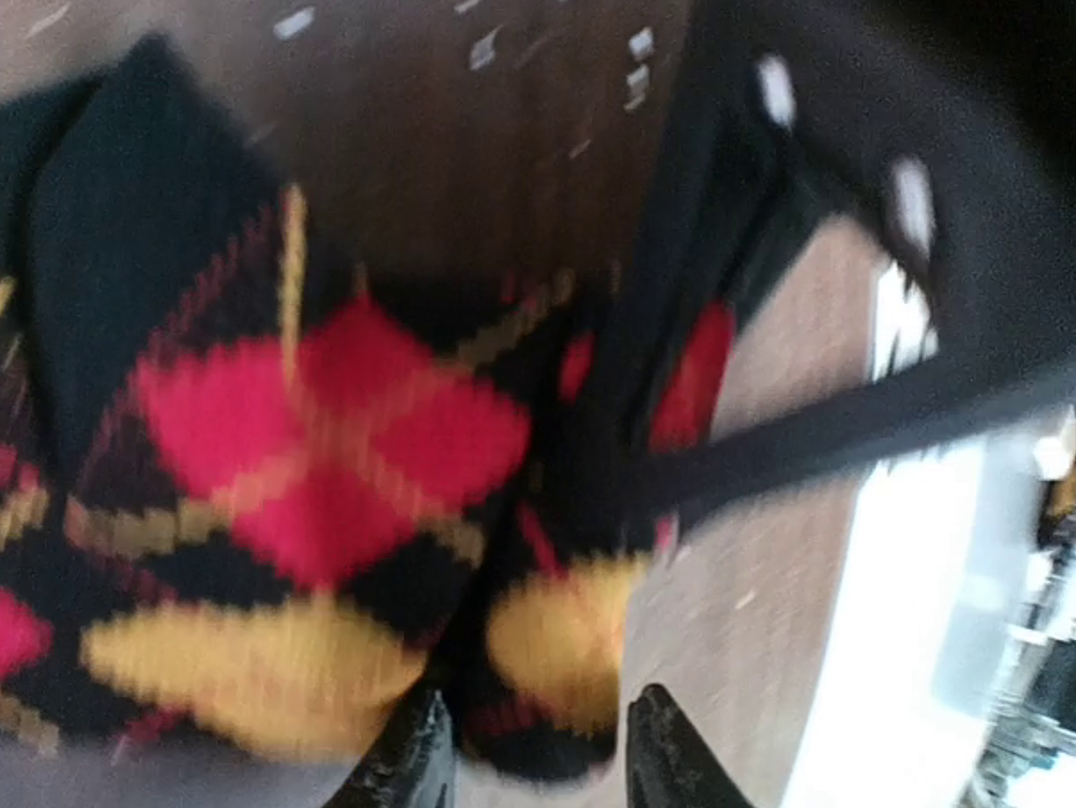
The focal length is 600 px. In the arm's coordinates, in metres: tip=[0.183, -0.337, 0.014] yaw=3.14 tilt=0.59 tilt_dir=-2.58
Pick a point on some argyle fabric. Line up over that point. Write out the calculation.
Argyle fabric: pixel (245, 462)
Spot straight below the gripper: (540, 712)
Error right in the image: about -0.041 m
Error up in the image: about 0.048 m
Image right, in the arm's axes = (cos(yaw), sin(yaw)) = (cos(3.14), sin(3.14)) = (-1.000, 0.002)
Image up, in the arm's axes = (-sin(yaw), cos(yaw)) = (-0.002, -1.000)
Move = error right * image right + error up * image up = -0.041 * (-1.000, 0.002) + 0.048 * (-0.002, -1.000) = (0.041, -0.048) m
Goal = tip + move = (0.183, -0.337) + (0.041, -0.048) = (0.224, -0.385) m
Length of the move = sqrt(0.041^2 + (-0.048)^2) = 0.063 m
Already lined up (within 0.02 m)? 0.063 >= 0.02, so no
